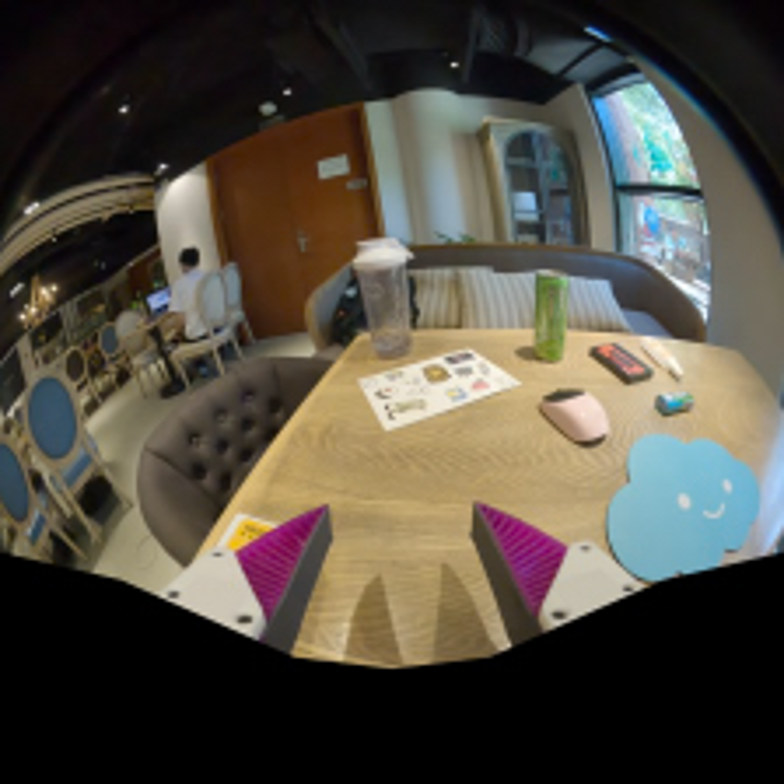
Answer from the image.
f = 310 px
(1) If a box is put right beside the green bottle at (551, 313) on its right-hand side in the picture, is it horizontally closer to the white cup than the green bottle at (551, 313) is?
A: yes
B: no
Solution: B: no
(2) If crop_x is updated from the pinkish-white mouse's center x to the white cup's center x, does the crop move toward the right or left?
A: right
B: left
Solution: B: left
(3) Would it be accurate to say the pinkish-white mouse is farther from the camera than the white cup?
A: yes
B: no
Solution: B: no
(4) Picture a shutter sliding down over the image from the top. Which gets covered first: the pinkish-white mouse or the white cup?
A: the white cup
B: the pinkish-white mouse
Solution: A: the white cup
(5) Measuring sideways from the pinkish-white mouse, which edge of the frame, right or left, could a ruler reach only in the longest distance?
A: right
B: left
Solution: B: left
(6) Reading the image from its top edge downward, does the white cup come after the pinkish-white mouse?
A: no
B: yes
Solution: A: no
